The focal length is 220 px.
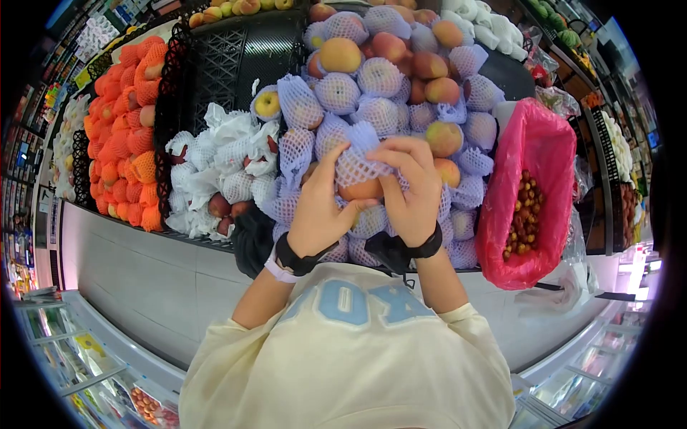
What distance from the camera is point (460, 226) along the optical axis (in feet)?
1.379

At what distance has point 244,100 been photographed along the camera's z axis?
0.495 m

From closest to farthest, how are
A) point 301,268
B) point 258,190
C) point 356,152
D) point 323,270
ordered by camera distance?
point 356,152, point 301,268, point 323,270, point 258,190

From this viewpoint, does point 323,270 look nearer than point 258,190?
Yes

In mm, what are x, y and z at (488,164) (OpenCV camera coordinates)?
(308, -75, 348)

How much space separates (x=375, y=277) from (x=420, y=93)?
0.394 meters

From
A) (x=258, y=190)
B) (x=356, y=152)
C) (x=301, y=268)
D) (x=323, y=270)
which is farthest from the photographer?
(x=258, y=190)

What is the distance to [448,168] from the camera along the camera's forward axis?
15.17 inches

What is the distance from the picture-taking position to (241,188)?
0.484 m

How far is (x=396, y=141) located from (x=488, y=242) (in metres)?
0.329

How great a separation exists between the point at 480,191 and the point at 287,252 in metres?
0.355

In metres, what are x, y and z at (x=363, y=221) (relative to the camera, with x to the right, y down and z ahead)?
(0.059, 0.035, 0.402)

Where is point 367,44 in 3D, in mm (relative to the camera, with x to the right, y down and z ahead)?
(75, -333, 370)

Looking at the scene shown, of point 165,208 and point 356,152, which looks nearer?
point 356,152

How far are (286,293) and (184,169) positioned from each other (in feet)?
1.391

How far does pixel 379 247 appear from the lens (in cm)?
26.5

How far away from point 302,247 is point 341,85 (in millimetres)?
284

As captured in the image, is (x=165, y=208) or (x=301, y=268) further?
(x=165, y=208)

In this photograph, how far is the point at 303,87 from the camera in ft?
1.154

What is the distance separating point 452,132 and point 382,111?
152 millimetres

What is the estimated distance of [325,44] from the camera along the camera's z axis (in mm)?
331

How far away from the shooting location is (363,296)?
10.57 inches

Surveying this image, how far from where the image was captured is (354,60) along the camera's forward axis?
1.127ft
